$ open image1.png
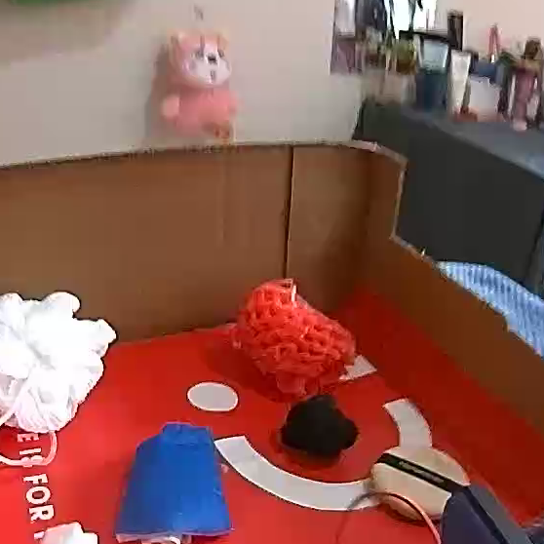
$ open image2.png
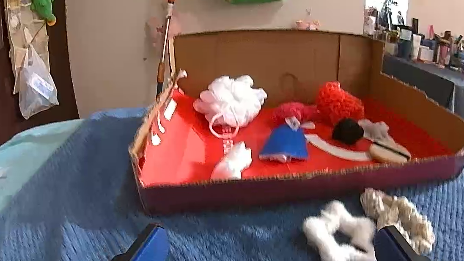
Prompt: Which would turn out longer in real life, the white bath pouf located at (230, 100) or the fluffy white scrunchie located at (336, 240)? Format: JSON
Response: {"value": "white bath pouf"}

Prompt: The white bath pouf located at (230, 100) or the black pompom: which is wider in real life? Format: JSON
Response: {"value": "white bath pouf"}

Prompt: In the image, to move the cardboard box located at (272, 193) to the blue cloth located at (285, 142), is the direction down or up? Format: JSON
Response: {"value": "up"}

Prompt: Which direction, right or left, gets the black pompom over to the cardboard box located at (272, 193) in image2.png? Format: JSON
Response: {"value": "left"}

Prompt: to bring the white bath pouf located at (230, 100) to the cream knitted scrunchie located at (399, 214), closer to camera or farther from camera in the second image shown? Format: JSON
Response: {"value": "closer"}

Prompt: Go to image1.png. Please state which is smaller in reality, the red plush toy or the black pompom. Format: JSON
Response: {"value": "black pompom"}

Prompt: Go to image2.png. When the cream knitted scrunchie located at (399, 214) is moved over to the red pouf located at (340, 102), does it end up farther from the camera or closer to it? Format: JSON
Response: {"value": "farther"}

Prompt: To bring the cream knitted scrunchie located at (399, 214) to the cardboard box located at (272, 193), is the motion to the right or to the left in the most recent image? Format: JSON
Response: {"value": "left"}

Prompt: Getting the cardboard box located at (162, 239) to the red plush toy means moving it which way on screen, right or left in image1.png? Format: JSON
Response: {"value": "right"}

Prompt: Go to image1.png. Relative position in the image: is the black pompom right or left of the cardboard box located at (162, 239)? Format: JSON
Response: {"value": "right"}

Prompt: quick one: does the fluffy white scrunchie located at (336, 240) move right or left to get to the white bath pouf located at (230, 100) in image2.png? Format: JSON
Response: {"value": "left"}

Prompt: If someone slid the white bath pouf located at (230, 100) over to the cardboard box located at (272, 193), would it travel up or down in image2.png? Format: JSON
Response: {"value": "down"}

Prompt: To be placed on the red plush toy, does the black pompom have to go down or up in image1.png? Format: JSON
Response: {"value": "up"}

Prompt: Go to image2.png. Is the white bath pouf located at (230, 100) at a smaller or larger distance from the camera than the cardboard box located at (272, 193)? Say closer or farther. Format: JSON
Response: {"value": "farther"}

